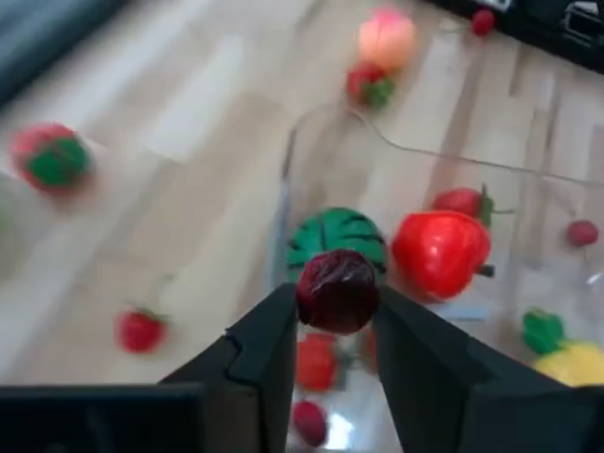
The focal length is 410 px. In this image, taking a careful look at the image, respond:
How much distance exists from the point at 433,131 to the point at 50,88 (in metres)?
0.328

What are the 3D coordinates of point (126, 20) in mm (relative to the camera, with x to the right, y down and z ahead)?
(-166, -194, 381)

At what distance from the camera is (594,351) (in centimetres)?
23.9

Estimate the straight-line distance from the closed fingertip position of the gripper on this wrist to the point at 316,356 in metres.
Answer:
0.132

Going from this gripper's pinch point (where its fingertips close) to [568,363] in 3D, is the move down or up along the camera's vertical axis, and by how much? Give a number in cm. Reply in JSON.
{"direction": "down", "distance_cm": 6.0}

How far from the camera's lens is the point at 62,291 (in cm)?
25.5

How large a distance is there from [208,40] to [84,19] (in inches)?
4.22

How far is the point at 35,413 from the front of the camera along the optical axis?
0.034 meters

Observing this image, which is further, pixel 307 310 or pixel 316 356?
pixel 316 356

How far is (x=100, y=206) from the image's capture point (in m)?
0.287

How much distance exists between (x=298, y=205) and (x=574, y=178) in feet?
0.831

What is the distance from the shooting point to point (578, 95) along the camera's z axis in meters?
0.422

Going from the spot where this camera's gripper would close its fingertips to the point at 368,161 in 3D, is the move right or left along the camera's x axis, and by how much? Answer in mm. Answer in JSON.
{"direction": "right", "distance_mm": 46}

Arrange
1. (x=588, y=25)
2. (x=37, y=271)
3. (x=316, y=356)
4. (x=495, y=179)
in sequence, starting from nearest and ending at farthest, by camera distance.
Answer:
(x=316, y=356)
(x=37, y=271)
(x=495, y=179)
(x=588, y=25)

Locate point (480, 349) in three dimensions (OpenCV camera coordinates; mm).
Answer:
(31, 21, 70)

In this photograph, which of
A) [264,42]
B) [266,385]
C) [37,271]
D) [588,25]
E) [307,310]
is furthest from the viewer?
[588,25]

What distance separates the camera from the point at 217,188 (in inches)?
12.12

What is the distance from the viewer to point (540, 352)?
26.2 centimetres

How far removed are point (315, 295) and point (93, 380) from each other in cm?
19.7

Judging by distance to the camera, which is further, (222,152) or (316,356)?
(222,152)

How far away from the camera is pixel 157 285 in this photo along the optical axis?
0.266 meters

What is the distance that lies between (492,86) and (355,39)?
0.146m

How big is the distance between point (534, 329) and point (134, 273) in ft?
0.876

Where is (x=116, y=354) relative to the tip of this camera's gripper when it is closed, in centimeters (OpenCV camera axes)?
(-12.1, 5.7, 13.2)

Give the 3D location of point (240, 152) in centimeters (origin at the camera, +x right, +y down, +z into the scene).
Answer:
(-4.9, -5.9, 32.7)

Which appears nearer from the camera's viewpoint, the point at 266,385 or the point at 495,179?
the point at 266,385

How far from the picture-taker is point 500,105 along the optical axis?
1.308 ft
